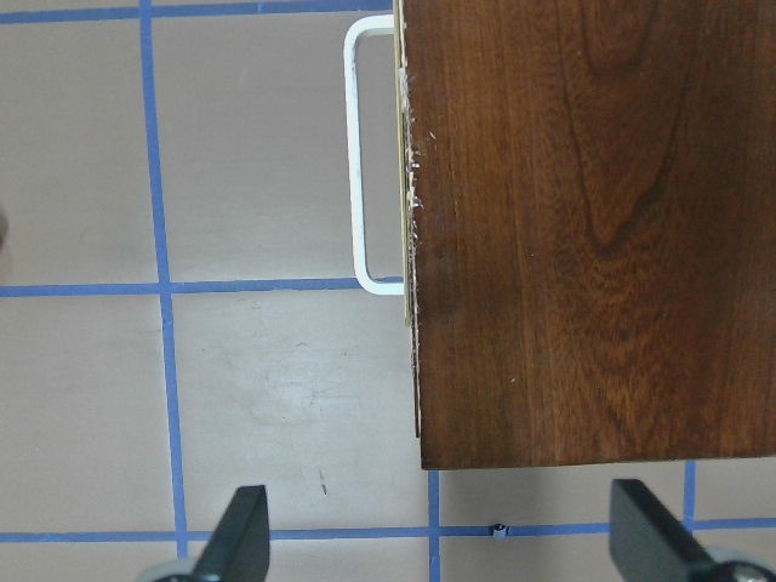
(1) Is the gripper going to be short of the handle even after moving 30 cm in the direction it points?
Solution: No
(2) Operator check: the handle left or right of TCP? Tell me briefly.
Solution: Left, that's it.
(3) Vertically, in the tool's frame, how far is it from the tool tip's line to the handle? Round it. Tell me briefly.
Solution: Jog 20 cm up.
